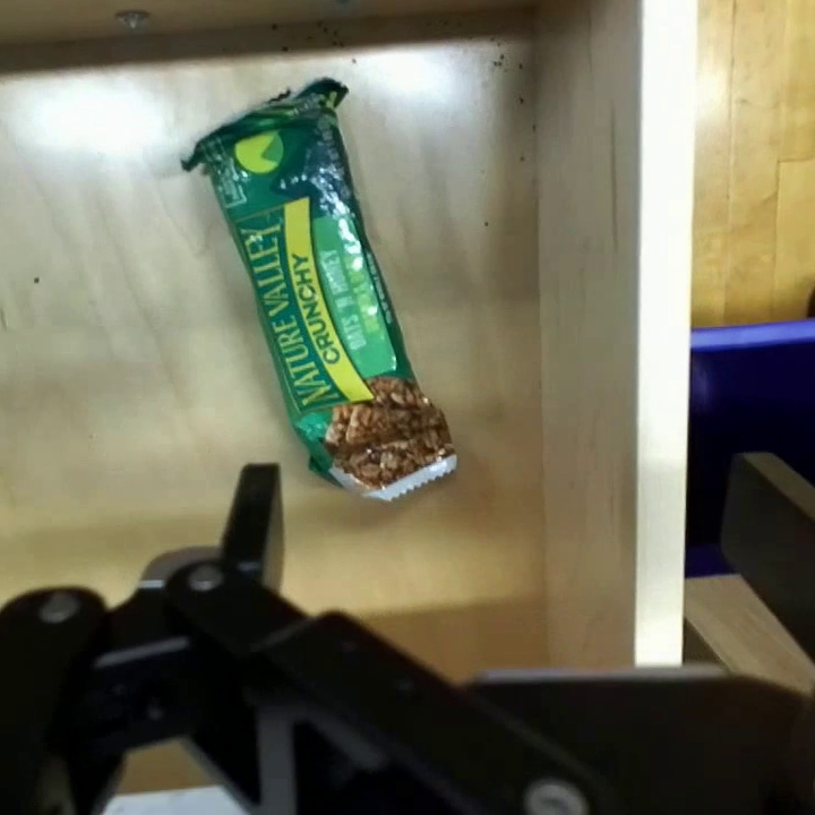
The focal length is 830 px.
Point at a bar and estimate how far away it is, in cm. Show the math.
Location: (326, 301)
Opposite edges: (256, 106), (417, 489)
Span in the image = sqrt((417 - 256)^2 + (489 - 106)^2) = 415 px
True span: about 13.5 cm
Depth = focal length * true span / span in the image = 830 * 13.5 / 415 = 27.0 cm
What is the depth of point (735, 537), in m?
0.16
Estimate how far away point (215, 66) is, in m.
0.26
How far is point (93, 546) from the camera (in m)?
0.30
